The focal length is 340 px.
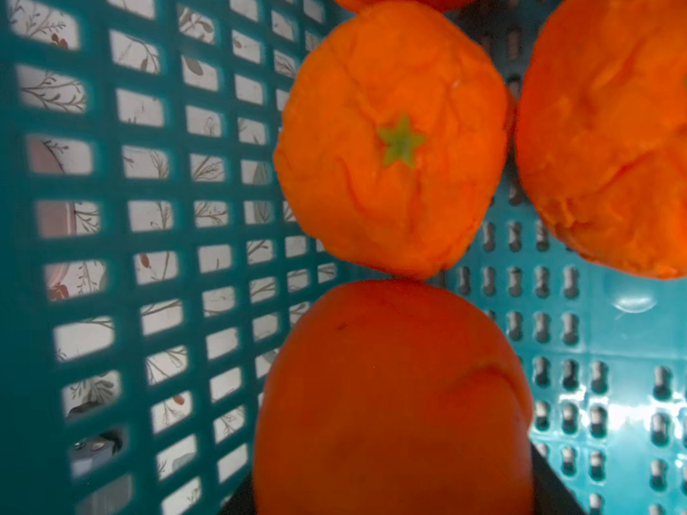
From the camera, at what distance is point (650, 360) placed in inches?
3.85

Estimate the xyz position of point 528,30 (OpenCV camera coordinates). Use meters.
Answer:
(0.061, -0.071, 0.100)

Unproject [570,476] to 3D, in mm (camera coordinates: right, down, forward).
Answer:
(84, 76, 114)

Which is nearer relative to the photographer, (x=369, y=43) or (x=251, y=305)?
(x=369, y=43)

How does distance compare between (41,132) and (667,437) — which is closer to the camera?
(41,132)

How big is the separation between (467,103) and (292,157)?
0.044m

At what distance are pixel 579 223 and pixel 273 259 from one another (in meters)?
0.099

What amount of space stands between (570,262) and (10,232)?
0.466 ft

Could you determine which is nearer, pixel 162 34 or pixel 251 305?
pixel 162 34

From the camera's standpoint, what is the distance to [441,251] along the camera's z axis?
0.082 meters

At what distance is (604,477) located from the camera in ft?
0.359

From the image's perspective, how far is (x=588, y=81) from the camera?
5.5 centimetres

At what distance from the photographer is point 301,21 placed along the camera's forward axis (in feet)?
0.400

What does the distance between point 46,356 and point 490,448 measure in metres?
0.091

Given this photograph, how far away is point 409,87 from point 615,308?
0.097m

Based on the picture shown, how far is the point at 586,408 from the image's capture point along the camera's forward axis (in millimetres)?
109

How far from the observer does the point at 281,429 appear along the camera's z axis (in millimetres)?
69

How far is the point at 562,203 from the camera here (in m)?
0.067

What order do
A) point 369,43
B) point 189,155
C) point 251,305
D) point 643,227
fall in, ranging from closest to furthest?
point 643,227, point 369,43, point 189,155, point 251,305

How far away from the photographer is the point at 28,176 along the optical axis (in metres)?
0.074

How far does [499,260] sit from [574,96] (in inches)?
2.58

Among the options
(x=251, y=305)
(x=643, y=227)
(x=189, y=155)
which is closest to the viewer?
(x=643, y=227)

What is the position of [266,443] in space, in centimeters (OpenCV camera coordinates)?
(-1.4, 3.4, 7.2)
